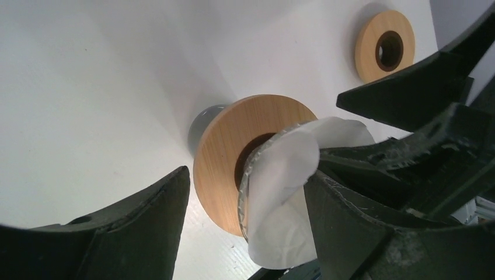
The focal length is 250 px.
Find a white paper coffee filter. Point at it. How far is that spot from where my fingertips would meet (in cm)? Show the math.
Where the fingertips would meet: pixel (246, 170), depth ≈ 14.9 cm
White paper coffee filter: pixel (284, 163), depth ≈ 12.6 cm
Ahead = object depth - fingertip depth = 12.6 - 14.9 = -2.3 cm
Right of the fingertips ≈ 1.9 cm
Down from the fingertips ≈ -0.6 cm
Distance = sqrt(ahead^2 + right^2 + down^2) = sqrt((-2.3)^2 + 1.9^2 + (-0.6)^2) = 3.0 cm
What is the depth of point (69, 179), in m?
0.271
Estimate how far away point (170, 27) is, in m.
0.281
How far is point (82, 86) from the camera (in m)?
0.259
